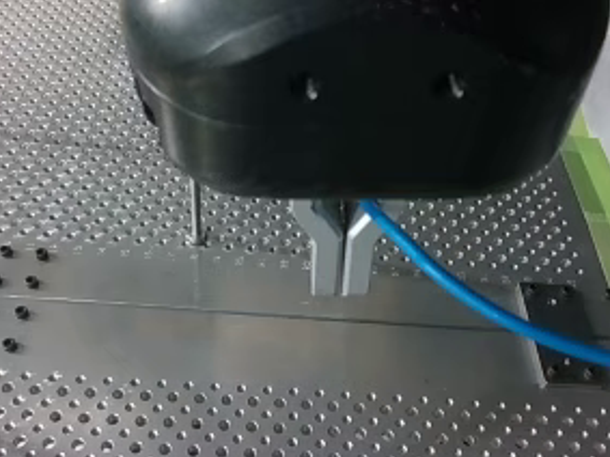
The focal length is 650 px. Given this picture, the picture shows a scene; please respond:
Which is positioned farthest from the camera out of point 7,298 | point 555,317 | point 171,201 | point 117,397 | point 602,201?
point 602,201

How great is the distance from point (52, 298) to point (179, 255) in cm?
11.1

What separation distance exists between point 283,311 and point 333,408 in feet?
0.31

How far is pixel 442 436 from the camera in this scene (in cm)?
48.8

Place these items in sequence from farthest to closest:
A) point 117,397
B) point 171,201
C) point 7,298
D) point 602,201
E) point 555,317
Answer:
point 602,201 > point 171,201 > point 555,317 > point 7,298 > point 117,397

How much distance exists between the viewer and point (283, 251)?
591 millimetres

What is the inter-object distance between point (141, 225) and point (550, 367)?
0.37 metres

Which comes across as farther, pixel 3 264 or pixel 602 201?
pixel 602 201

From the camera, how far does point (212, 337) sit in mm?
523

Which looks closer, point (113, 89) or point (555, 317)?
point (555, 317)

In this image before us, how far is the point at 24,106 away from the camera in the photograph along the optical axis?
0.69 metres

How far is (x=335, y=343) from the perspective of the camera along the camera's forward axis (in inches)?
20.91

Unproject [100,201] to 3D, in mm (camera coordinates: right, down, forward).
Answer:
(-191, -25, 608)

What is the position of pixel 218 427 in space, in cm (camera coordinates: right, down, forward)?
(-6.3, 14.5, 47.3)

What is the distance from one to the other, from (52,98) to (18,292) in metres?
0.26

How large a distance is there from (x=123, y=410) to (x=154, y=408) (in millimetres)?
21

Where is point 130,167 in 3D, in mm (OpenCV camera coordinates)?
(-172, -61, 643)

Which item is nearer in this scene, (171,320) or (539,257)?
(171,320)

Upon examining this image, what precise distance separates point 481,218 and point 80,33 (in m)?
0.51

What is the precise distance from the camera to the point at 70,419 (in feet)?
1.52

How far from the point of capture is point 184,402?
0.48 meters

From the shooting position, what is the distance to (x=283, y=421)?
48.1 centimetres

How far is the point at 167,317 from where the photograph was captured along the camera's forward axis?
530 millimetres
